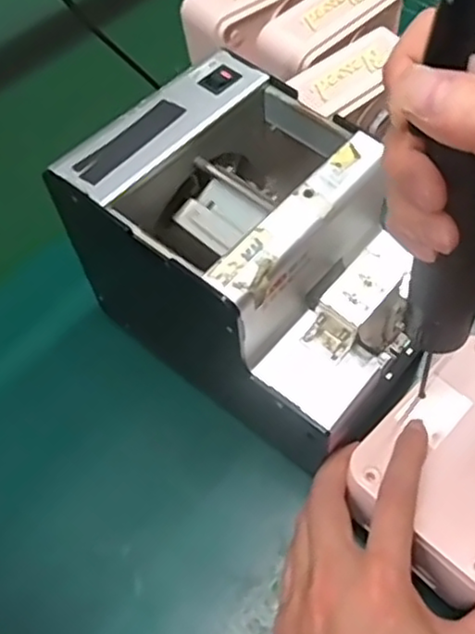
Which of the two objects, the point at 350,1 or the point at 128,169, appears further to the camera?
the point at 350,1

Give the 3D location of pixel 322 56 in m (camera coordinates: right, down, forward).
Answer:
(0.061, -0.184, 0.454)

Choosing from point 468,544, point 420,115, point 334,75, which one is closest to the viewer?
point 420,115

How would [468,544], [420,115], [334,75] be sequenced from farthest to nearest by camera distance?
[334,75], [468,544], [420,115]

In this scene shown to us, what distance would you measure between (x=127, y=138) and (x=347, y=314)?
5.63 inches

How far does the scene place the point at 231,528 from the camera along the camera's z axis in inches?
17.55

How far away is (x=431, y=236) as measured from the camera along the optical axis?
244 mm

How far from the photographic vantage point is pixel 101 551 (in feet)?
1.422

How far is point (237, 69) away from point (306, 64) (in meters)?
0.104

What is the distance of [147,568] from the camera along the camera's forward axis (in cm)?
43.1

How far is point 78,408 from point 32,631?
0.134m

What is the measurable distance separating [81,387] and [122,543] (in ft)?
0.350

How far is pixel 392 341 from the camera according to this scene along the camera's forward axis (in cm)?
35.8

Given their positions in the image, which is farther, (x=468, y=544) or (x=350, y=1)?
(x=350, y=1)

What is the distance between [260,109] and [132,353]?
0.200 m

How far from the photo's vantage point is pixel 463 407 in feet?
1.185

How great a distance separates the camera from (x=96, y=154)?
341 millimetres

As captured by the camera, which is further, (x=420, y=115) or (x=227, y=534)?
(x=227, y=534)

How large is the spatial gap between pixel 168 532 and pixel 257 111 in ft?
0.873

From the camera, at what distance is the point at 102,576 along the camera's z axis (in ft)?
1.397

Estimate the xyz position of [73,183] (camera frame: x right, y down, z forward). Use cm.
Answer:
(-7.5, -6.5, 33.4)

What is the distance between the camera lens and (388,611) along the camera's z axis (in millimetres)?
288

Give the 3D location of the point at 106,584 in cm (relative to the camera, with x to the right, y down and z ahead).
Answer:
(-7.3, 15.6, 42.4)
